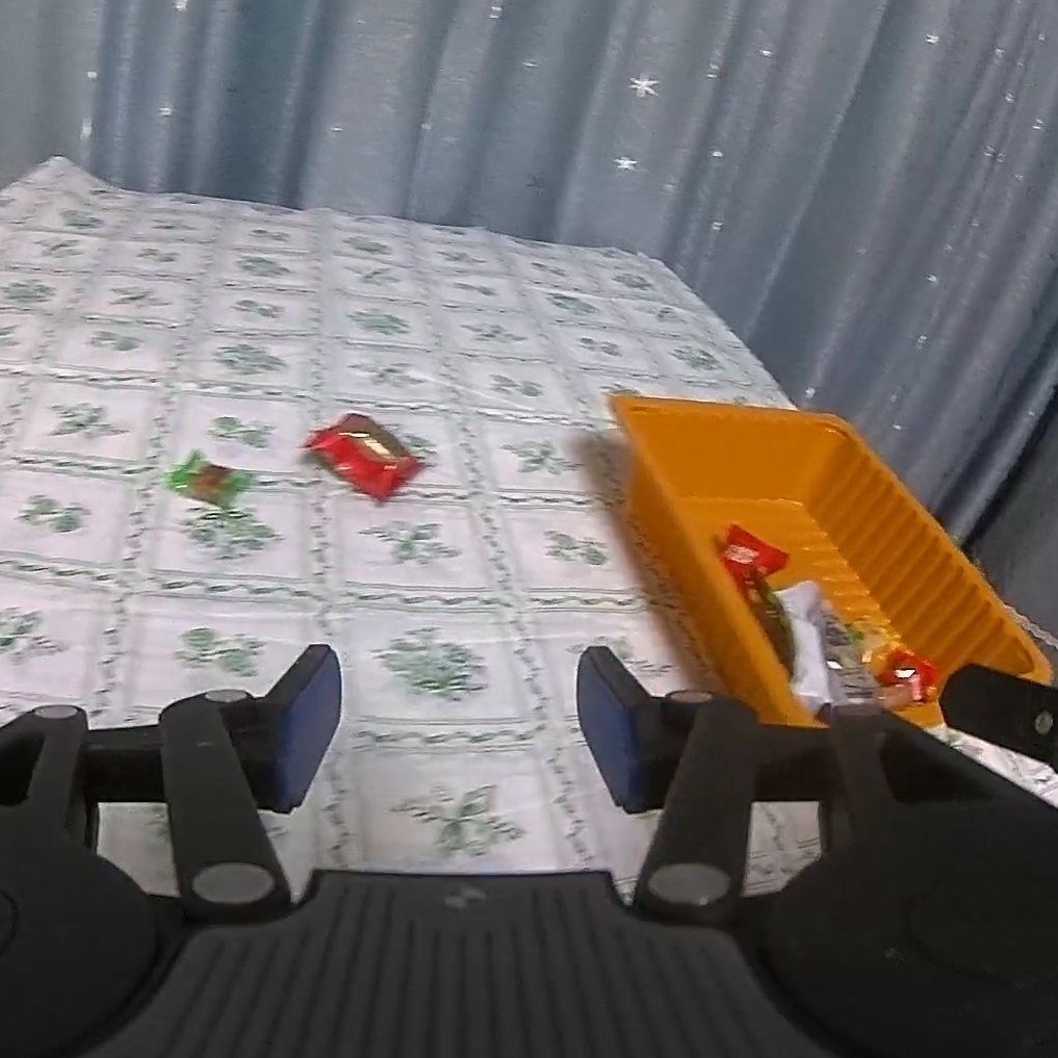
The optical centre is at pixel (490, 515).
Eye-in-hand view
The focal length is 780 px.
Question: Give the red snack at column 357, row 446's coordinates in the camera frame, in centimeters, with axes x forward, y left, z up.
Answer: (45.5, 6.2, 1.6)

